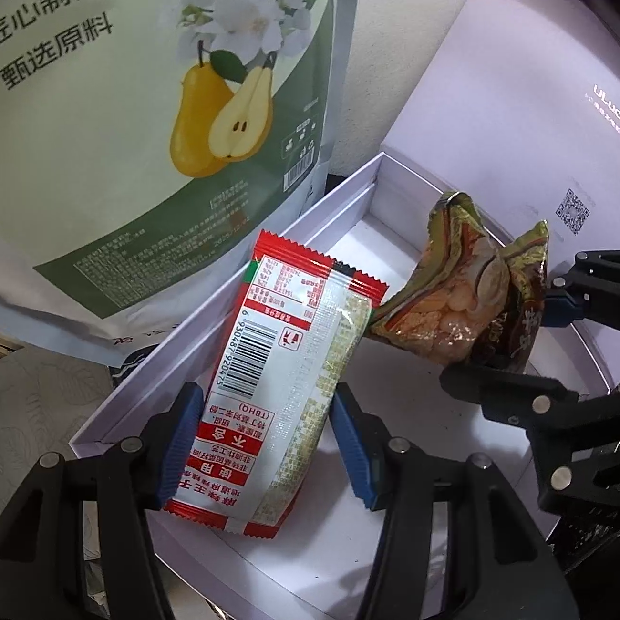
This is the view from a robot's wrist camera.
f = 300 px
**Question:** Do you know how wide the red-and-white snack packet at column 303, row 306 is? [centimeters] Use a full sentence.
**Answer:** The real-world width of the red-and-white snack packet at column 303, row 306 is close to 4.7 centimeters.

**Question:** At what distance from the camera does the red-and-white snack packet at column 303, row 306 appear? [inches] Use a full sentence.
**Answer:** Measured from the camera, the red-and-white snack packet at column 303, row 306 is 4.5 inches away.

